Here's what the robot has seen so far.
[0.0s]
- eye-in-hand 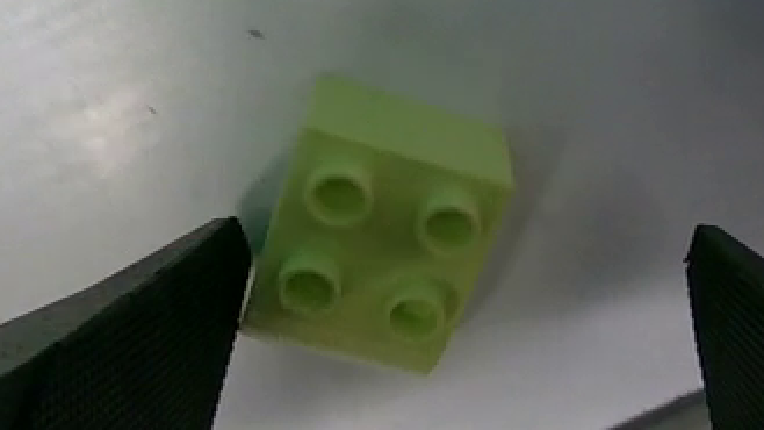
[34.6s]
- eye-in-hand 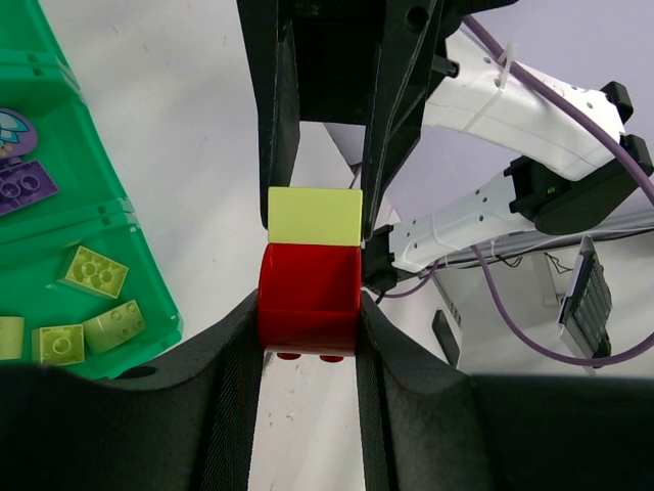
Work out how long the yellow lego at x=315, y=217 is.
3.0 centimeters.

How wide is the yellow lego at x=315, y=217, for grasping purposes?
1.8 centimeters.

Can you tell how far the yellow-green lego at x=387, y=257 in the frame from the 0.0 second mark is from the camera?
13.2 centimeters.

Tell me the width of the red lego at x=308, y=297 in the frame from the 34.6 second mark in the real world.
3.1 centimeters.

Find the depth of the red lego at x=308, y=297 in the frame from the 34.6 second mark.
12.3 centimeters.

